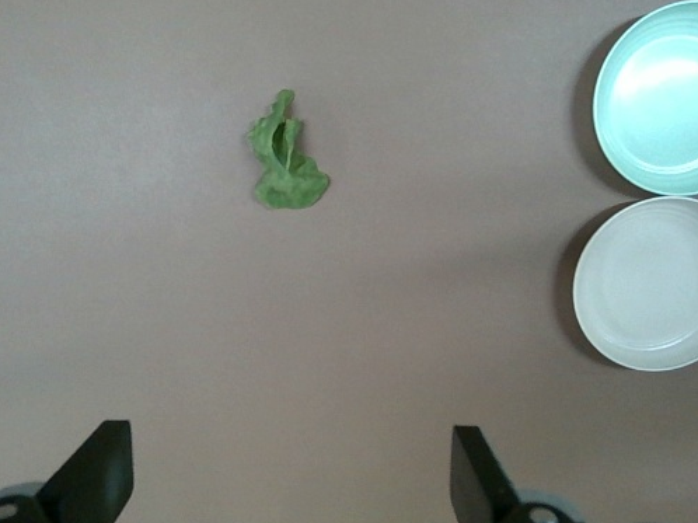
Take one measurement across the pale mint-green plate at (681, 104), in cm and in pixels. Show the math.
True size ≈ 19.7 cm
Edge pixels: (681, 2), (681, 194)
Size in the image = 194 − 2 = 192 px
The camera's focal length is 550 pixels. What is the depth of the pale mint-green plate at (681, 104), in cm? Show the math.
Distance = focal length × true size / size in the image = 550 × 19.7 / 192 = 56.4 cm
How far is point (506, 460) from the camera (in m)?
0.654
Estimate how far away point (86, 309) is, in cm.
62.3
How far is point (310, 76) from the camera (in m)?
0.582
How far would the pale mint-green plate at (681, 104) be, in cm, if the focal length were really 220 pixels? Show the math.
Distance = focal length × true size / size in the image = 220 × 19.7 / 192 = 22.6 cm
